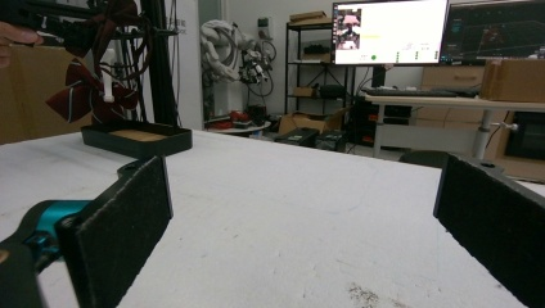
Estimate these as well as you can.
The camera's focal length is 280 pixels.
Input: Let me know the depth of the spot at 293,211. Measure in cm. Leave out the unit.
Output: 27.5
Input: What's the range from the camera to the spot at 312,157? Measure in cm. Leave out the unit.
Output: 43.7
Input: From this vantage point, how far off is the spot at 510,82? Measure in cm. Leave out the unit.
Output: 119.1
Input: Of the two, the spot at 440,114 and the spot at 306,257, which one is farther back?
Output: spot at 440,114
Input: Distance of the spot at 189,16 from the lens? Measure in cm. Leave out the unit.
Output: 227.2
